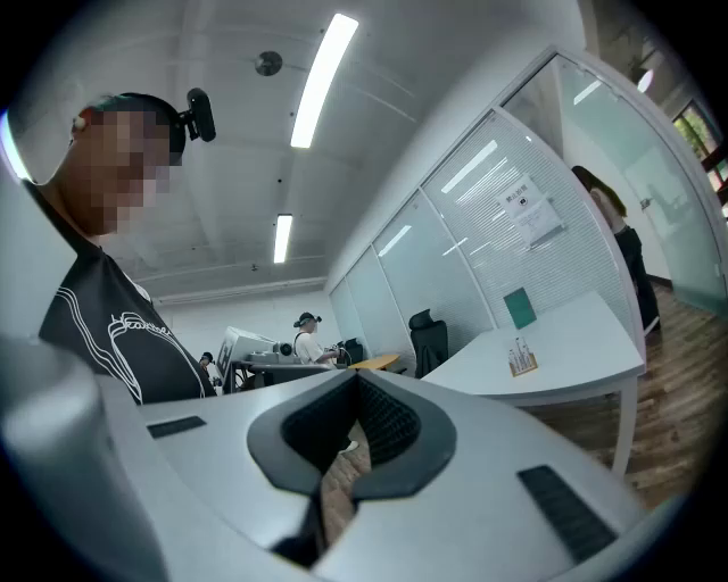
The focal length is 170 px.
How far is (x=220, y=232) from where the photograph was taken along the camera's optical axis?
2.83 m

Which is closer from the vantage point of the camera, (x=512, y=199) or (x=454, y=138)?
(x=512, y=199)

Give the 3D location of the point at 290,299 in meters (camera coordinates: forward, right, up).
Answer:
(4.072, -1.785, -0.300)

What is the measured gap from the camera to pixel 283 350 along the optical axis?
8.64 inches

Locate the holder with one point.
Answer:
[521,357]

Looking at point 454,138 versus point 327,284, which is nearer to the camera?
point 454,138

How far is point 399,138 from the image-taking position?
181.4cm

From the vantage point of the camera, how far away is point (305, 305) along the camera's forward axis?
163.61 inches

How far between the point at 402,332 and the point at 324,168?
286.0 cm

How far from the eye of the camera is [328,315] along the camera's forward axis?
4250 mm

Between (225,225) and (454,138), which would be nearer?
(454,138)

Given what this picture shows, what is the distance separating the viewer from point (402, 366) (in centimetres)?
241.1

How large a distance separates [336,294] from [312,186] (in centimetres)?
238.4

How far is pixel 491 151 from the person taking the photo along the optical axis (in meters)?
1.04

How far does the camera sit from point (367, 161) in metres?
2.40

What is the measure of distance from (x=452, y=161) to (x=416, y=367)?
2.08 m

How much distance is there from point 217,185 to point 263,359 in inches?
133.45

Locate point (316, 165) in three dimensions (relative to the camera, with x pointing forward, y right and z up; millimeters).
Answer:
(2389, -740, 1975)
